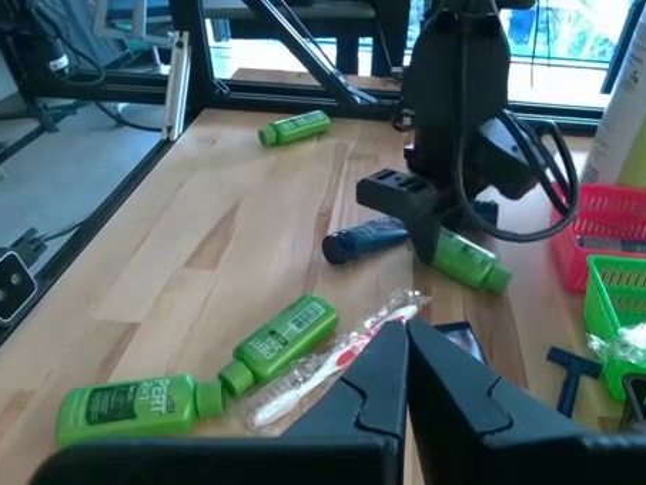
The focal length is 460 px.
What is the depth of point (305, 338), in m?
0.341
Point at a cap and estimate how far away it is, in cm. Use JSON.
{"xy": [210, 394], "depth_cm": 30.2}
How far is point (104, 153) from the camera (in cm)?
213.1
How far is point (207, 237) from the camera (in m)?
0.459
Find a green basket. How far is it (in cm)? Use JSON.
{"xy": [641, 290], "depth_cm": 38.6}
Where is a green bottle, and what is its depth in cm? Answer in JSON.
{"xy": [290, 335], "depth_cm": 33.8}
